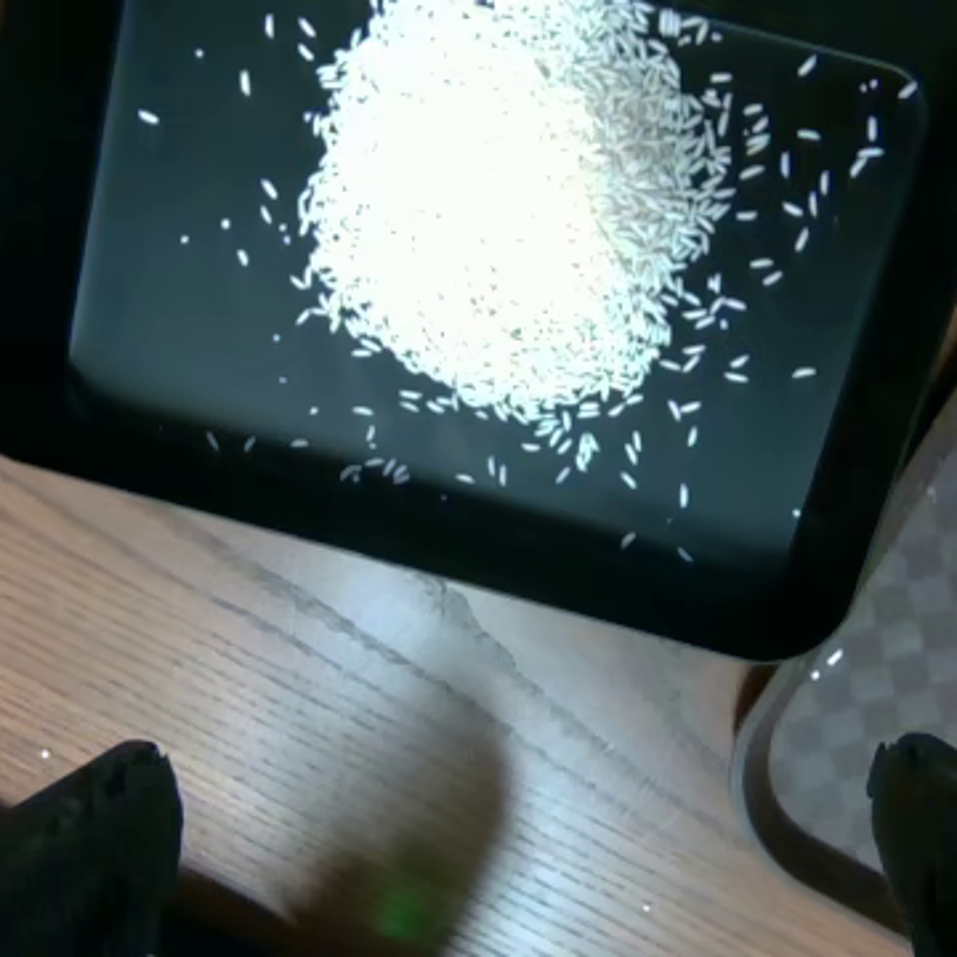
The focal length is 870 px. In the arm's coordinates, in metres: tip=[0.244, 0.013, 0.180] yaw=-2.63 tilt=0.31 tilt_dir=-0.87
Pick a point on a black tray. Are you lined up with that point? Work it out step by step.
Black tray: pixel (134, 357)
Where the gripper would land: (550, 498)
Gap right in the image ≈ -0.139 m
Gap up in the image ≈ 0.045 m
Image right, in the arm's axes = (cos(yaw), sin(yaw)) = (cos(-2.63), sin(-2.63)) = (-0.872, -0.490)
Image up, in the arm's axes = (-sin(yaw), cos(yaw)) = (0.490, -0.872)
Move = gap right × image right + gap up × image up = -0.139 × (-0.872, -0.490) + 0.045 × (0.490, -0.872) = (0.143, 0.029) m
Target = tip + move = (0.244, 0.013) + (0.143, 0.029) = (0.387, 0.042) m
Distance to move = √(0.143² + 0.029²) = 0.146 m
Lined up (within 0.02 m)? 0.146 ≥ 0.02, so no
